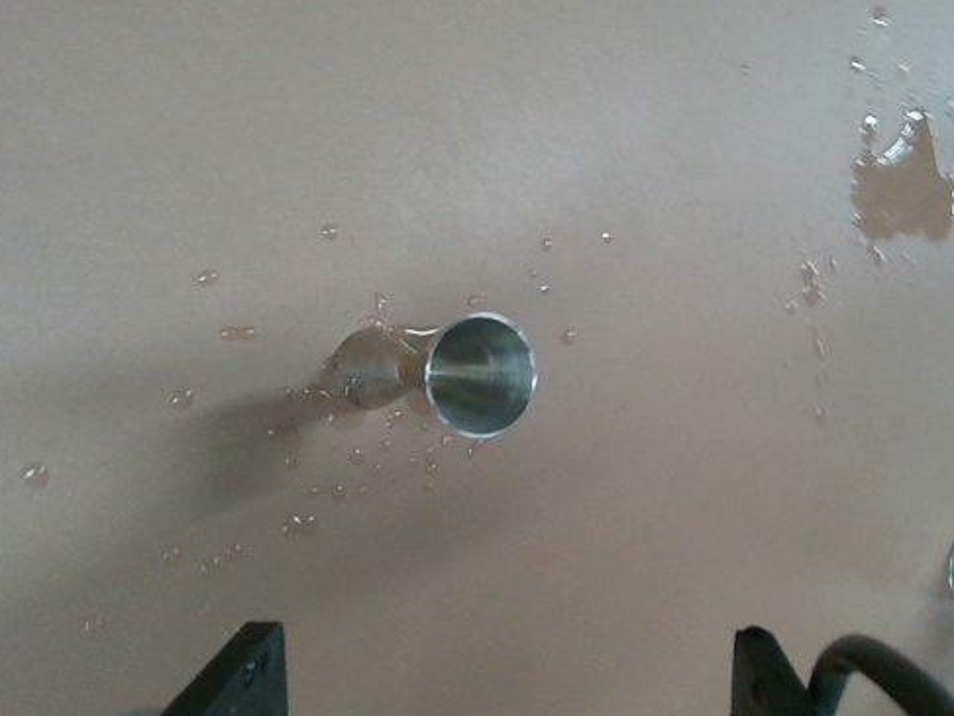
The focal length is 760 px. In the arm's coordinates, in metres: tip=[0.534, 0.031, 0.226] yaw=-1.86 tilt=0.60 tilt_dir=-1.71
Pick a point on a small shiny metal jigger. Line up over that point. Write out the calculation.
Small shiny metal jigger: pixel (483, 385)
Where the gripper would land: (260, 515)
Error right in the image ≈ 0.065 m
Error up in the image ≈ 0.059 m
Image right, in the arm's axes = (cos(yaw), sin(yaw)) = (cos(-1.86), sin(-1.86)) = (-0.285, -0.958)
Image up, in the arm's axes = (-sin(yaw), cos(yaw)) = (0.958, -0.285)
Move = error right × image right + error up × image up = 0.065 × (-0.285, -0.958) + 0.059 × (0.958, -0.285) = (0.038, -0.079) m
Goal = tip + move = (0.534, 0.031) + (0.038, -0.079) = (0.572, -0.048) m
Length of the move = √(0.038² + (-0.079)²) = 0.088 m
Lined up before moving (within 0.02 m)? 0.088 ≥ 0.02, so no
